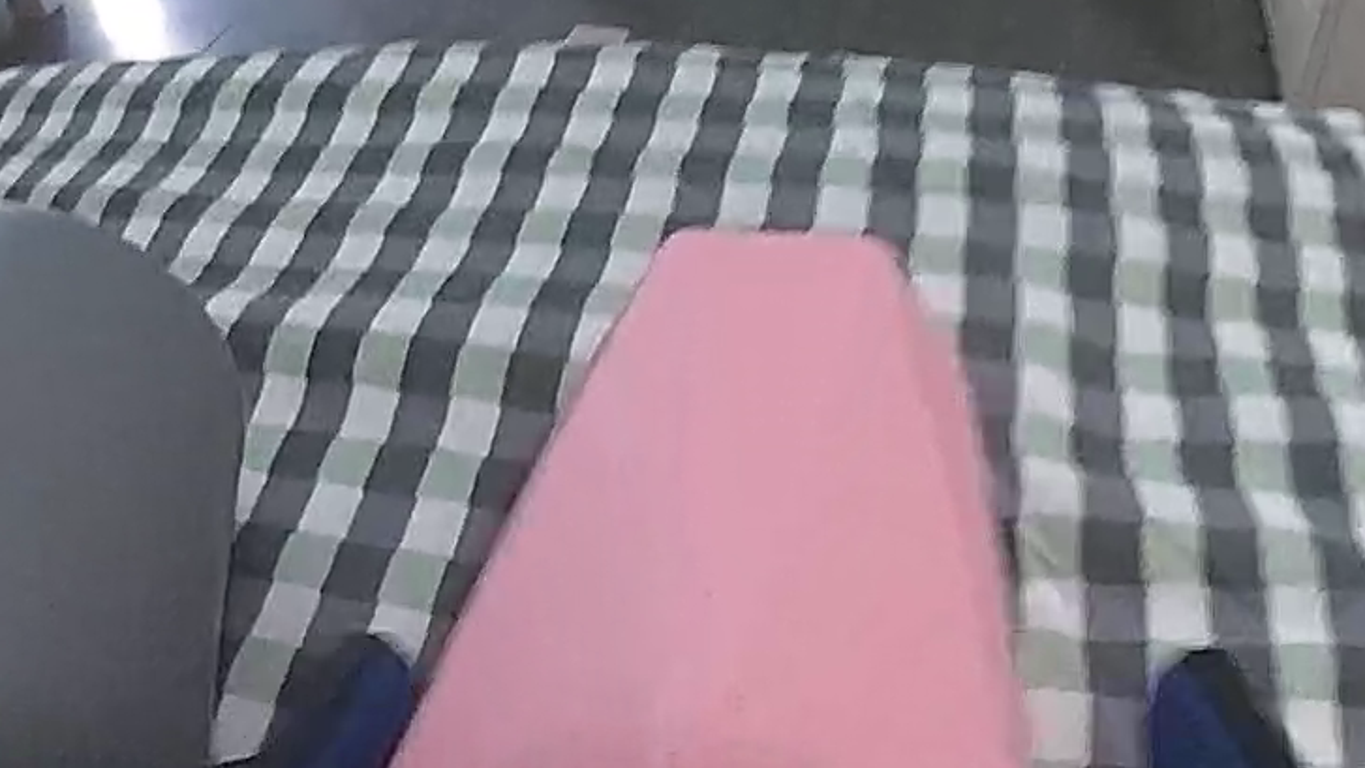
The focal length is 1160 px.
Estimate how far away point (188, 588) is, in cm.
12.6
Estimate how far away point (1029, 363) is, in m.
0.195
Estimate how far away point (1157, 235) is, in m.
0.216
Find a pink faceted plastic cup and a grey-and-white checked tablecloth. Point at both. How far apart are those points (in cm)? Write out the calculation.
Pink faceted plastic cup: at (751, 646), depth: about 9.3 cm
Grey-and-white checked tablecloth: at (1352, 440), depth: about 18.3 cm
Difference across the image: about 10.0 cm
Depth difference = 18.3 - 9.3 = 9.0 cm
Distance = sqrt(difference across the image^2 + depth difference^2) = sqrt(10.0^2 + 9.0^2) = 13.5 cm
